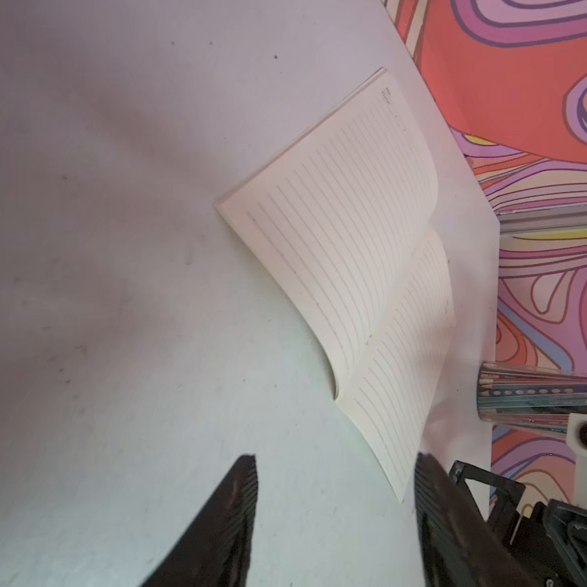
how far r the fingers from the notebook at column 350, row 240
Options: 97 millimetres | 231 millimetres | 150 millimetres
150 millimetres
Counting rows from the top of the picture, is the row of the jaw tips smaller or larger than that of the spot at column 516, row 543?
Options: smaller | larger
smaller
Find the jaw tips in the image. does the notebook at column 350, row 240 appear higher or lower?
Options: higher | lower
higher
